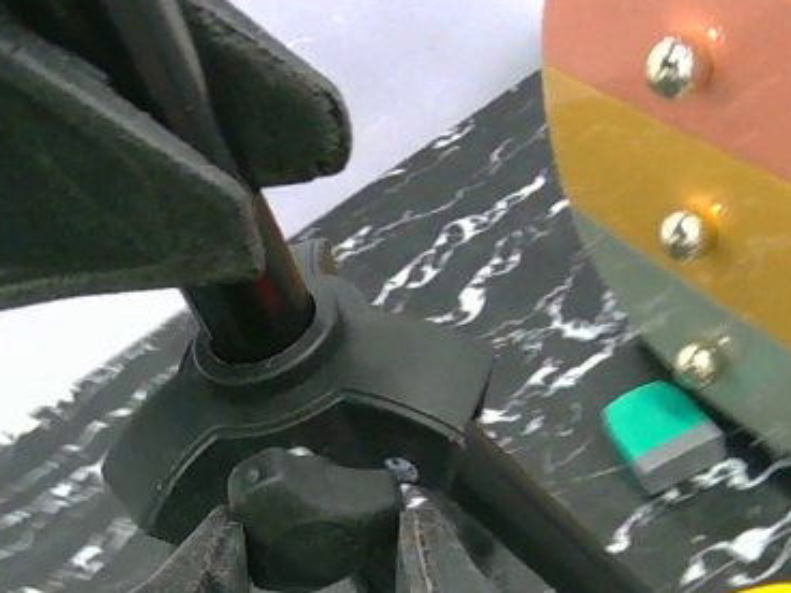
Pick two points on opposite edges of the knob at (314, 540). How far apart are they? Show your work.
True size: about 2.1 cm
Opposite edges: (314, 456), (314, 589)
Apparent size = 589 - 456 = 133 px
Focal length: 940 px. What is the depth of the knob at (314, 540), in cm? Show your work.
Distance from the camera = focal length * true size / apparent size = 940 * 2.1 / 133 = 14.8 cm
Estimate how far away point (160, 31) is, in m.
0.12
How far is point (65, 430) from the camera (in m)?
0.65
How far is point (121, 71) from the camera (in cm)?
11.8
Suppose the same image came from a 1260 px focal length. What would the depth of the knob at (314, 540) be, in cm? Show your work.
Distance from the camera = focal length * true size / apparent size = 1260 * 2.1 / 133 = 19.9 cm
